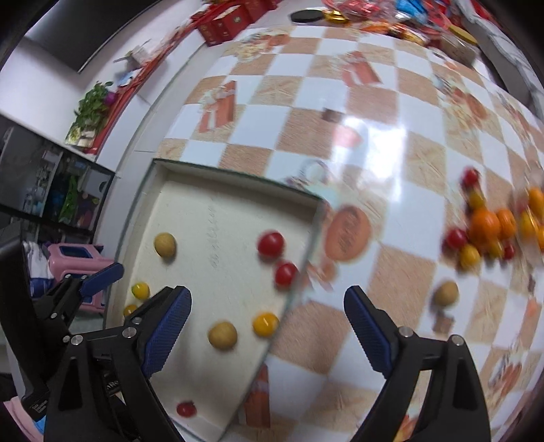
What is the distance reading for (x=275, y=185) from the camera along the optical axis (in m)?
0.172

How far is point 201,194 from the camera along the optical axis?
0.225 m

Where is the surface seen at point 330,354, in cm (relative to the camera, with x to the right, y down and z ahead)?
(5.7, 11.1, 16.0)

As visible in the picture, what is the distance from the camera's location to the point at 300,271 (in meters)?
0.156

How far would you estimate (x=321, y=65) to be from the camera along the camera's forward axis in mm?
225

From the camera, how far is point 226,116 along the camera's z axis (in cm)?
24.8

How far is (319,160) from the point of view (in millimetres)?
199

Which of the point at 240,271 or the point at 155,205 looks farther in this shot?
the point at 155,205

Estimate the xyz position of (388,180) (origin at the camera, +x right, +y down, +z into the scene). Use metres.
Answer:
(0.117, -0.050, 0.173)

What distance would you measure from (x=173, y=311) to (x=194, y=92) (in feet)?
1.115

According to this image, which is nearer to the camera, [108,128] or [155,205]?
[155,205]

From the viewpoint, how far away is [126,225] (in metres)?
0.217

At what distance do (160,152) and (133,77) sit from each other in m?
1.489

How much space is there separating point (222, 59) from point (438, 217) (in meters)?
0.415

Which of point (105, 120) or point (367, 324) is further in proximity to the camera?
point (105, 120)

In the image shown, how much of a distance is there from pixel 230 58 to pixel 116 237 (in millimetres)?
1260

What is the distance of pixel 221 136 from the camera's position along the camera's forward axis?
24.3 cm
